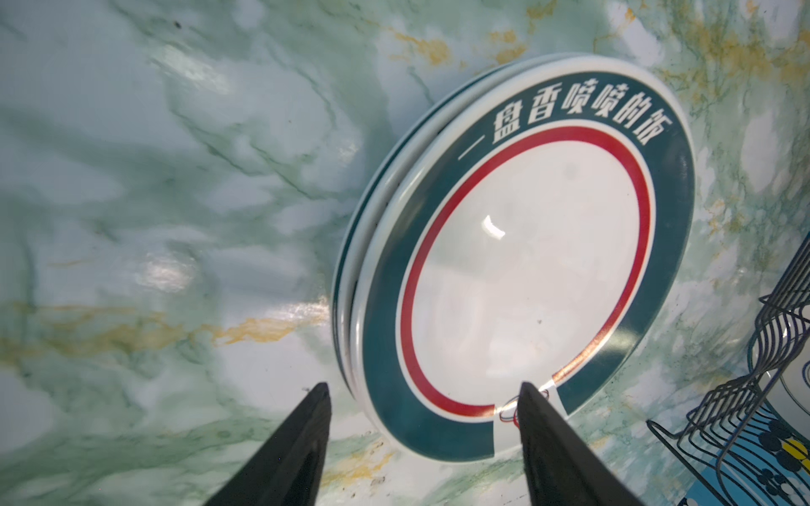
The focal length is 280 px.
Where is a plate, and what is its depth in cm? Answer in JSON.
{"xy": [521, 260], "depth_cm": 14.0}
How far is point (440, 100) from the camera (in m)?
0.109
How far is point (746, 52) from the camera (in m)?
0.174
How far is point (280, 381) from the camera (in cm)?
12.5
